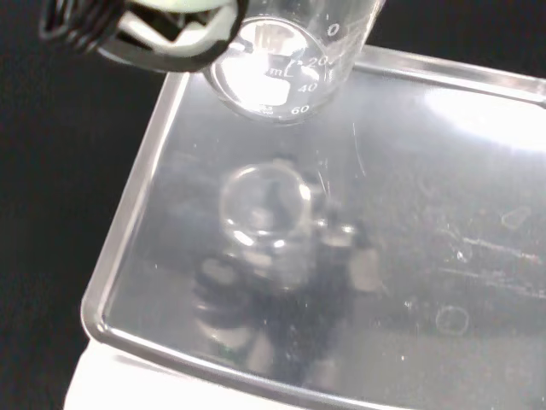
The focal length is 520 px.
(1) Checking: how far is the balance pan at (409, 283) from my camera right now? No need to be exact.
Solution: About 22 centimeters from the camera.
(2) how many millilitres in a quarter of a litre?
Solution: 250 mL
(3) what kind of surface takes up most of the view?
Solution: a shiny, scratched metal tray or plate
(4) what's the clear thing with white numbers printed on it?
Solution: a graduated glass beaker
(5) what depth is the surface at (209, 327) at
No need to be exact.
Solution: Somewhere near 22 centimeters.
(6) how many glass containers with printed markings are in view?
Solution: There is one.
